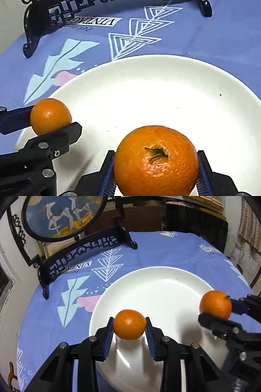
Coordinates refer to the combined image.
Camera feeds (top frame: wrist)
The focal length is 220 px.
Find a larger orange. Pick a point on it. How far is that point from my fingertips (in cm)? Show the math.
Where the fingertips would meet: pixel (158, 161), depth ~ 12.9 cm
Larger orange: pixel (156, 166), depth ~ 9.2 cm
Forward = object depth - fingertip depth = 9.2 - 12.9 = -3.7 cm
Right of the fingertips ~ -0.2 cm
Down from the fingertips ~ -0.8 cm
Total distance = sqrt(forward**2 + right**2 + down**2) = sqrt((-3.7)**2 + (-0.2)**2 + (-0.8)**2) = 3.8 cm
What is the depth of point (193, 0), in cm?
43.2
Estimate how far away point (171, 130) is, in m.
0.107
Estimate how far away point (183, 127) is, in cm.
21.5
